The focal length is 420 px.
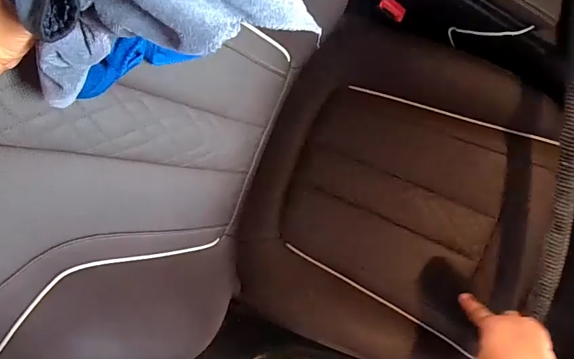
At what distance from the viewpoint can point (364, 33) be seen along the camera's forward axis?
619 mm

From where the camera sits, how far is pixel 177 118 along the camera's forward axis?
1.520 feet

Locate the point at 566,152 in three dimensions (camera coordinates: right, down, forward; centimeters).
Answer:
(33.8, -3.7, 43.1)

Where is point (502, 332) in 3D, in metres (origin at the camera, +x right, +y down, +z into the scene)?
(0.240, 0.174, 0.410)

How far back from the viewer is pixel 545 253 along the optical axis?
18.12 inches

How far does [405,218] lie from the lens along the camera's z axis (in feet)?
2.034

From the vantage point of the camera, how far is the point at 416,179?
614mm

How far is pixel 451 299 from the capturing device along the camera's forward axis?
0.606m

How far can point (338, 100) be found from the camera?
647mm

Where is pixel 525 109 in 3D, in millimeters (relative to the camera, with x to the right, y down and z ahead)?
(346, -107, 541)

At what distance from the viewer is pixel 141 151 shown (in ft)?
1.453

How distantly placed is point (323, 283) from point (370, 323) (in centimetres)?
9.9

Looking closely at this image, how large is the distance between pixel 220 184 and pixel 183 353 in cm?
22.7

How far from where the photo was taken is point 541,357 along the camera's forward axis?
35.7 cm
